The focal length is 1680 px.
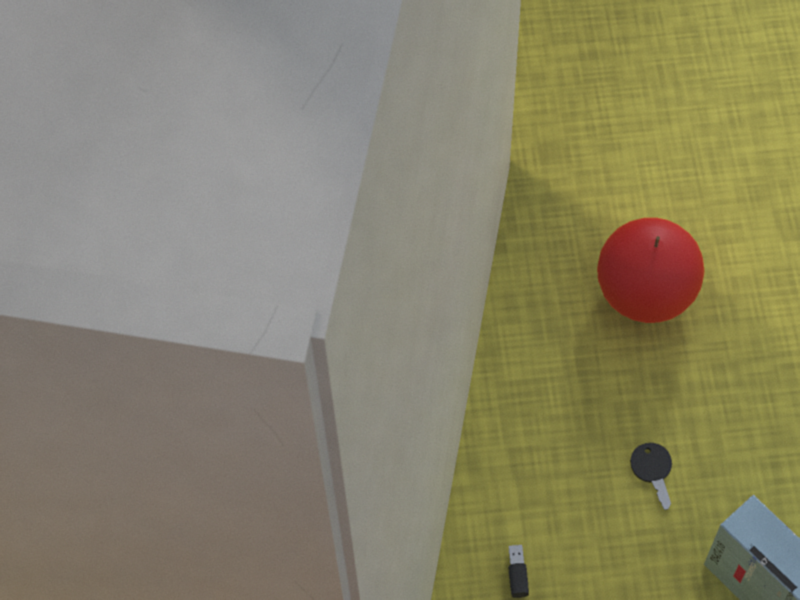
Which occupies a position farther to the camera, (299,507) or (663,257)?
(663,257)

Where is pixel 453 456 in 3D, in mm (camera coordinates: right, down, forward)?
(33, 96, 1029)

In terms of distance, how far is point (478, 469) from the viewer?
106.1 cm

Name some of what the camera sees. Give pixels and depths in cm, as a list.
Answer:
- key (653,468): 105.5 cm

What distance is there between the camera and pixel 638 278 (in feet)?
3.471

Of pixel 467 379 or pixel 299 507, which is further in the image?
pixel 467 379

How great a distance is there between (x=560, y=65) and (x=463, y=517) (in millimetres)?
351

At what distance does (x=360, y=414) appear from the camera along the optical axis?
51.5cm

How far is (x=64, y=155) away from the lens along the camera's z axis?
44.2 cm

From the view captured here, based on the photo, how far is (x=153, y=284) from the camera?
1.387 feet

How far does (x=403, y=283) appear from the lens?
1.908ft

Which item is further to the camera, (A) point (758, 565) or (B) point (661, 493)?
(B) point (661, 493)

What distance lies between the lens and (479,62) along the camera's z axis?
765mm

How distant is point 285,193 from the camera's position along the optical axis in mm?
435

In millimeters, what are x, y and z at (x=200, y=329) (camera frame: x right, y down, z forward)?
(-49, 7, 417)

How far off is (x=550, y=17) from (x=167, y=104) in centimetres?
80.9

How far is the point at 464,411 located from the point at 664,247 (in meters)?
0.164

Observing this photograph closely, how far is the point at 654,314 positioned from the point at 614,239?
5.4 centimetres
